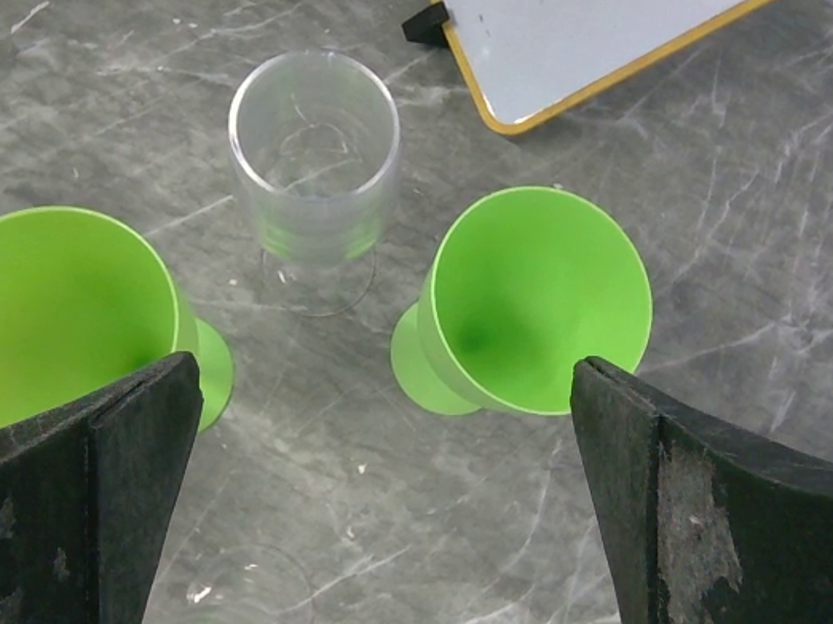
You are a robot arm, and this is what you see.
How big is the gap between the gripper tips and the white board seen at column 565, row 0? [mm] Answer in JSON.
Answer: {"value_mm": 309}
